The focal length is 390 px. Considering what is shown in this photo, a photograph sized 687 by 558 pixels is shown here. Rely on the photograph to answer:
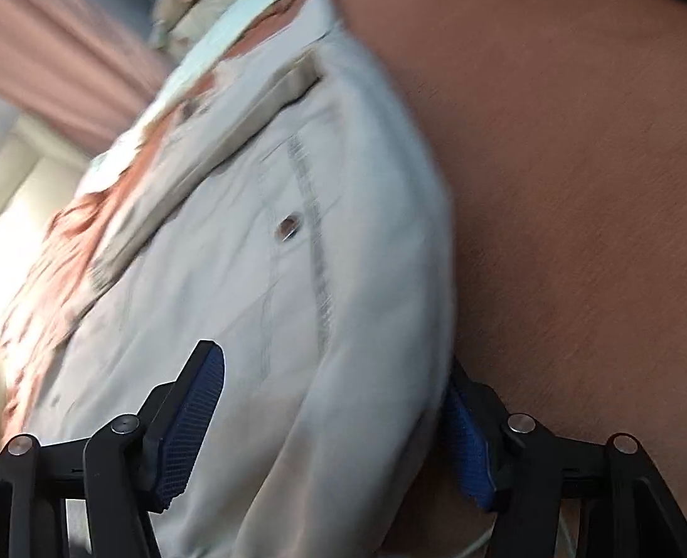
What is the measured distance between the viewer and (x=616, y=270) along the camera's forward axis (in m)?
0.103

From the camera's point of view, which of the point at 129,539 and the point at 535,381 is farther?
the point at 535,381

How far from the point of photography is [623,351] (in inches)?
3.59

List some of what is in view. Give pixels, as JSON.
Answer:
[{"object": "cream jacket", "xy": [302, 278]}]

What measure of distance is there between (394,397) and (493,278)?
63mm

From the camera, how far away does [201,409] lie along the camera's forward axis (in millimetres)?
94

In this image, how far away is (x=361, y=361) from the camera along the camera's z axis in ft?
0.328

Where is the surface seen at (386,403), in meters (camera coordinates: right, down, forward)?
(0.011, 0.031, 0.093)

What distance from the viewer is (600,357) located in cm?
9.6

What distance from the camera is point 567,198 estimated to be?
126 mm

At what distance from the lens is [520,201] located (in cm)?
13.9

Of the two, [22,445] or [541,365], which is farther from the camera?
[541,365]

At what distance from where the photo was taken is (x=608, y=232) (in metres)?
0.109

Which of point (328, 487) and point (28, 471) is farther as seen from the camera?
point (328, 487)

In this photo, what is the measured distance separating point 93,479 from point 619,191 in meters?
0.167

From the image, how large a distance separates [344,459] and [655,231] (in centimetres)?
11.6

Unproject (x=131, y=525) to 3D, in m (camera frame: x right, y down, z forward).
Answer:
(-0.034, 0.041, 0.048)

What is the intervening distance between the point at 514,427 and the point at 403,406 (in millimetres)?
28
